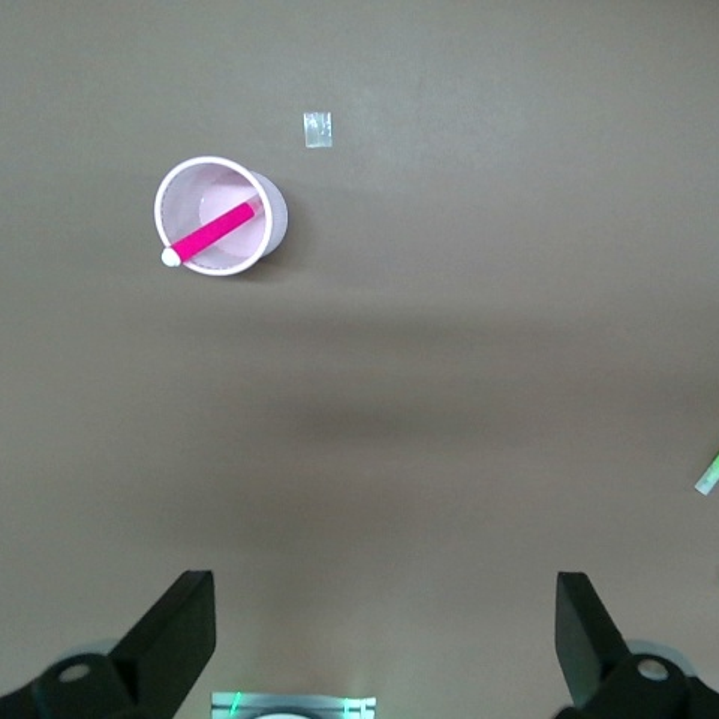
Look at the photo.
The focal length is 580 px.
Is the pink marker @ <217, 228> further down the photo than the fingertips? no
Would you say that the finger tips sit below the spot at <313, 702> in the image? no
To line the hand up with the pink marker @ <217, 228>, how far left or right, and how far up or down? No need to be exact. 162 mm to the left, then 148 mm up
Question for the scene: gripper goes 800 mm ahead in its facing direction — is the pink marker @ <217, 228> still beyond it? no
